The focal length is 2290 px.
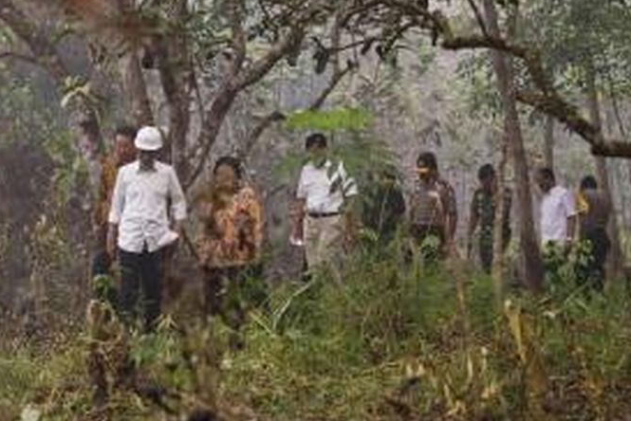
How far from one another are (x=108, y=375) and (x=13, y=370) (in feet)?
7.12

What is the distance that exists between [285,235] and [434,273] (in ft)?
55.2

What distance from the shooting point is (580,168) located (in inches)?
1664

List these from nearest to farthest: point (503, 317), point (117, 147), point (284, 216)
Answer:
point (503, 317)
point (117, 147)
point (284, 216)

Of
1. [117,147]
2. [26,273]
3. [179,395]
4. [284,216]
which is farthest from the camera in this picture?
[284,216]

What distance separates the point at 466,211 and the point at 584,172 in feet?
8.51

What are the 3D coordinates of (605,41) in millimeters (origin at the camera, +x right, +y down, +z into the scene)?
(3397, -1981, 26727)

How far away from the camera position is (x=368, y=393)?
10.2 metres

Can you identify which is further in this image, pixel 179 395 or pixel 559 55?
pixel 559 55

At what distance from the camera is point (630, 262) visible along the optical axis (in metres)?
33.6

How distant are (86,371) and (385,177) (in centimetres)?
315

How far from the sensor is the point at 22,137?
92.5 ft

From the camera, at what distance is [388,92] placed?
3420 centimetres

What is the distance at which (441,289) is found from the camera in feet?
40.6

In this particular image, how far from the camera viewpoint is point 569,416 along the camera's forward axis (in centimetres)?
897

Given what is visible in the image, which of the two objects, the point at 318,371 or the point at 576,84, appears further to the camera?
the point at 576,84

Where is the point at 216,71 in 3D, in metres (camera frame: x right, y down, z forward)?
(-1.43, -2.01, 33.14)

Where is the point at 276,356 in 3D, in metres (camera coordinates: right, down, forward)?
(-0.19, 0.73, 11.45)

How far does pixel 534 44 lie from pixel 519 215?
597 cm

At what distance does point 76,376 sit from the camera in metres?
11.3

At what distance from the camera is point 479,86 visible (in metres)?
29.1

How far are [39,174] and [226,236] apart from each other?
13164mm

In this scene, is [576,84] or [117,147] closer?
[117,147]
